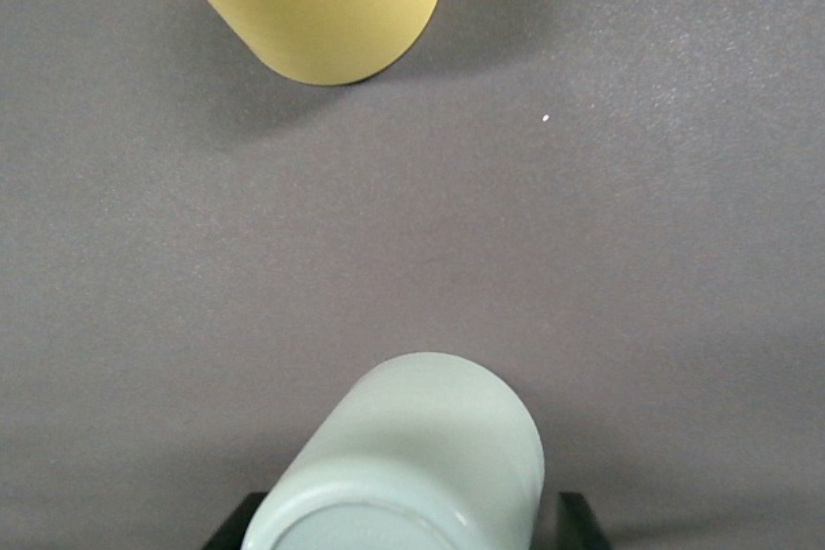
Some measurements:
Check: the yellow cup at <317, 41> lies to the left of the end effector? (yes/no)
yes

